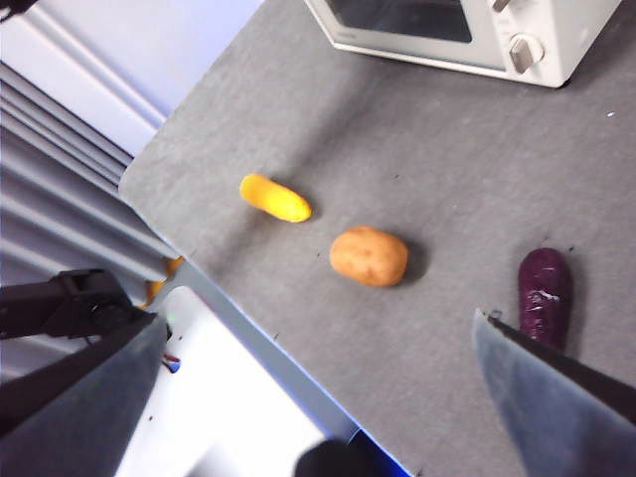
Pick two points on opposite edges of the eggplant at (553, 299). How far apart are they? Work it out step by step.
True span ≈ 4.4 cm
Edge pixels: (518, 299), (572, 299)
Apparent span = 572 − 518 = 54 px
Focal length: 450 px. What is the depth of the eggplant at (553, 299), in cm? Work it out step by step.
Distance from the camera = focal length × true span ÷ apparent span = 450 × 4.4 ÷ 54 = 36.7 cm
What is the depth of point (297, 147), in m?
0.678
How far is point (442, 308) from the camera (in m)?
0.459
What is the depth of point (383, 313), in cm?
48.7
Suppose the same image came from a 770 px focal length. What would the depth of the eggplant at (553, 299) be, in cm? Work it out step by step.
Distance from the camera = focal length × true span ÷ apparent span = 770 × 4.4 ÷ 54 = 62.7 cm
